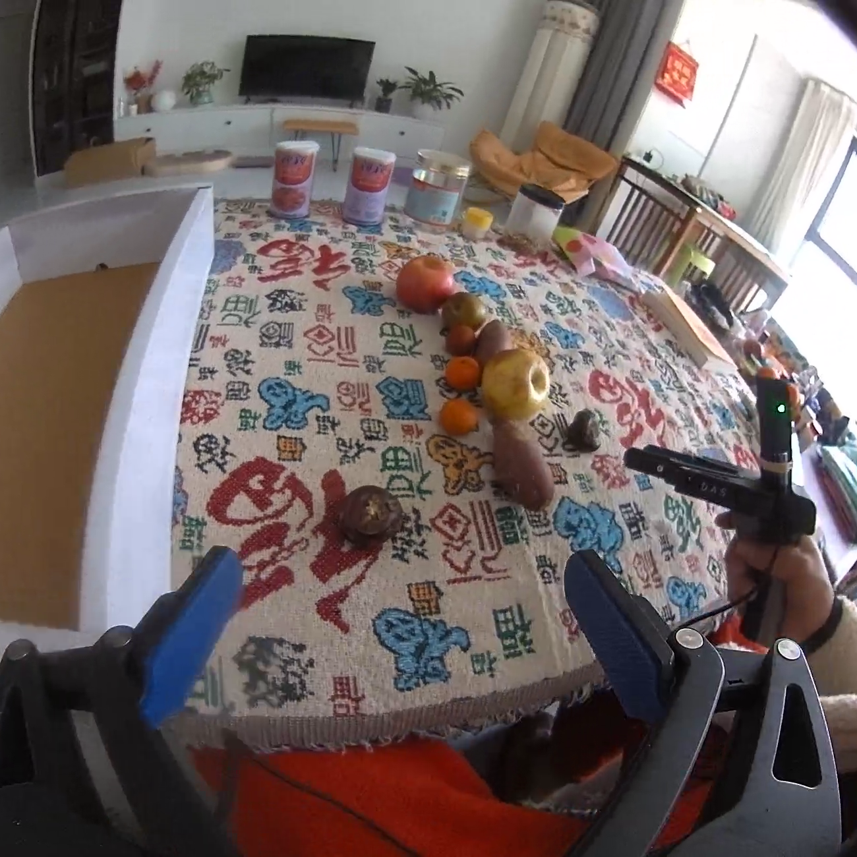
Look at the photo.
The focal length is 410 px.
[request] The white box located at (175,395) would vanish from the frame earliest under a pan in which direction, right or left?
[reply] Right
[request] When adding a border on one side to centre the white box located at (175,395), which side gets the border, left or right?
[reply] Left
